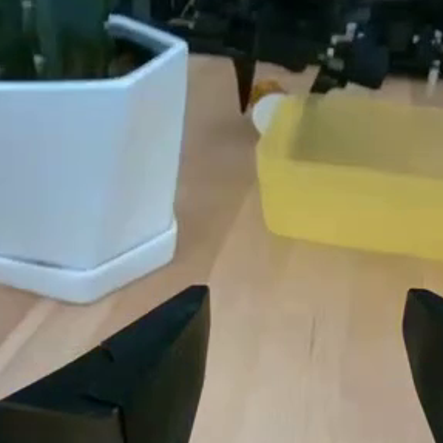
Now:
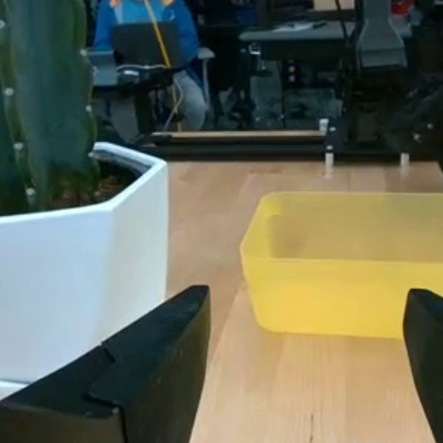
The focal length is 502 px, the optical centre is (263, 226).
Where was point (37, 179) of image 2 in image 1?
[46, 46]
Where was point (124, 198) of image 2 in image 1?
[140, 76]
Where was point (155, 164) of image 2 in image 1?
[174, 45]
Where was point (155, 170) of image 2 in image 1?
[173, 51]
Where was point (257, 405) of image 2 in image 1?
[259, 306]
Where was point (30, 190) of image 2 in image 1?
[38, 57]
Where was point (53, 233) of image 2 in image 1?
[62, 107]
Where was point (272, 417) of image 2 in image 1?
[274, 320]
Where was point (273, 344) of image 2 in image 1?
[281, 250]
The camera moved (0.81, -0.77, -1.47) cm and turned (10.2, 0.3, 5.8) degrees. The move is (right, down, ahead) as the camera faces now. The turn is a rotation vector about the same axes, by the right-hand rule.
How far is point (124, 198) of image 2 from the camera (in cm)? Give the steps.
Match in image 1: (140, 76)
Lens distortion: small
Corrected for the turn = (140, 76) rotated by (-10.2, -0.3, -5.8) degrees = (132, 182)
Shift in y = 182 - 198 = -16 px
Pixels from centre = 182 - 226 = -44 px
Depth = (focal length * move down - pixels from centre * move ahead) / shift = (502 * (-0.77) - (-44) * (-1.47)) / (-16) = (-386.54 - 64.68) / (-16) = -451.22 / (-16) = 28.2 cm
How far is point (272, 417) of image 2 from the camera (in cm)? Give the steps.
Match in image 1: (274, 320)
Lens distortion: small
Corrected for the turn = (274, 320) rotated by (-10.2, -0.3, -5.8) degrees = (286, 415)
Shift in x = 286 - 272 = 14 px
Pixels from centre = 286 - 263 = 23 px
Depth = (focal length * move right - pixels from centre * move ahead) / shift = (502 * 0.81 - 23 * (-1.47)) / 14 = (406.62 - (-33.81)) / 14 = 440.43 / 14 = 31.5 cm
